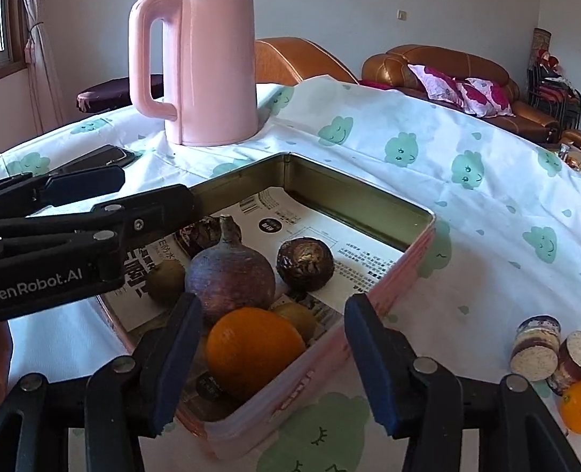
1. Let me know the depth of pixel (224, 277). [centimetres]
16.7 cm or so.
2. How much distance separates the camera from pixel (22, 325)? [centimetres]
16.3 cm.
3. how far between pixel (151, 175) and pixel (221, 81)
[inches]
Straight line: 6.1 in.
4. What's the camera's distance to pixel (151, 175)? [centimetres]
32.4 cm.
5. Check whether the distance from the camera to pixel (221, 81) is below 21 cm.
nope
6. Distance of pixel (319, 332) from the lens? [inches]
Approximately 7.4 in.
